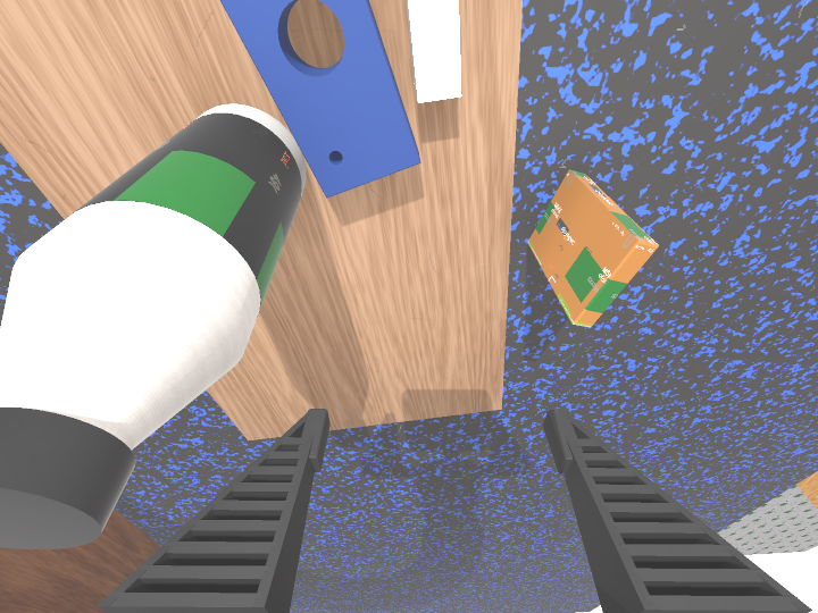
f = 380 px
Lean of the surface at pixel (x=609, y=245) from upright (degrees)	0 degrees
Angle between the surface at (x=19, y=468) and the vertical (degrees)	0 degrees
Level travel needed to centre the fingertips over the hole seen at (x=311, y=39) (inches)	4 in
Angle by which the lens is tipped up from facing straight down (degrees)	41 degrees
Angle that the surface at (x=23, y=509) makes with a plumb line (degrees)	90 degrees
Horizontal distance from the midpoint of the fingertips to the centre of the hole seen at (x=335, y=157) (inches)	3 in
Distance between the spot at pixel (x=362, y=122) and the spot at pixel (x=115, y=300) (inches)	5 in
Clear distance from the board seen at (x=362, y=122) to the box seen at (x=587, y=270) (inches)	3 in
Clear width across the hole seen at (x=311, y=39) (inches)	1 in
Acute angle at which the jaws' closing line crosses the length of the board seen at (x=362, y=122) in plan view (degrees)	70 degrees
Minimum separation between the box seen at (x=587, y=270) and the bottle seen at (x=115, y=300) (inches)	5 in
